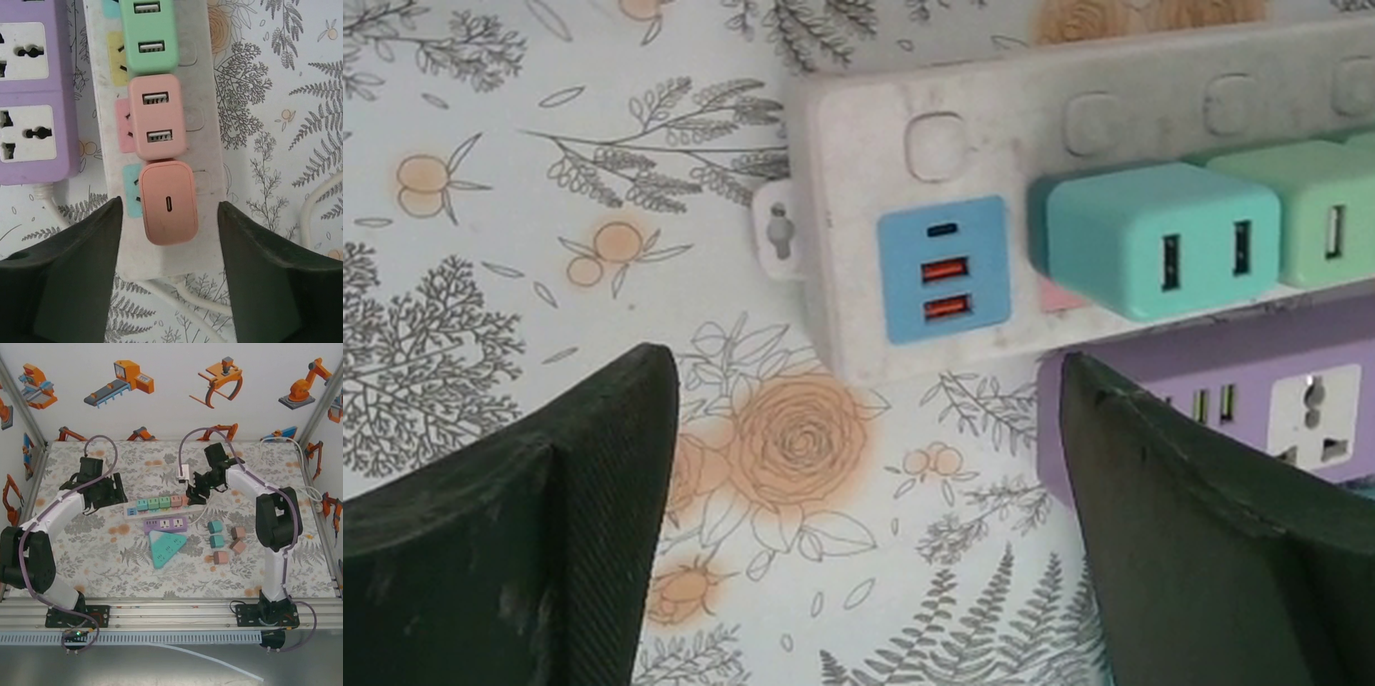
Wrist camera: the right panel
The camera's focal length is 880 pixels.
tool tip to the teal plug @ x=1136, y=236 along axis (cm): 4
